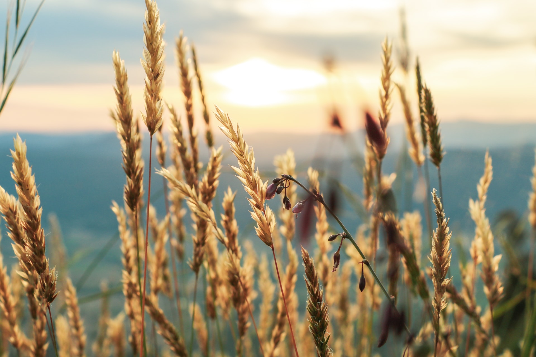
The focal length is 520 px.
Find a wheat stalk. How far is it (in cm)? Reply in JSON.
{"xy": [33, 221], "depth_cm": 25.1}
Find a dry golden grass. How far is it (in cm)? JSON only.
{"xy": [440, 263], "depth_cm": 23.1}
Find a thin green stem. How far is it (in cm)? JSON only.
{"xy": [351, 240], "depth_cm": 22.2}
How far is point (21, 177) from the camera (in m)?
0.246
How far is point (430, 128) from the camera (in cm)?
31.0
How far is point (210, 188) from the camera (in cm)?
32.3
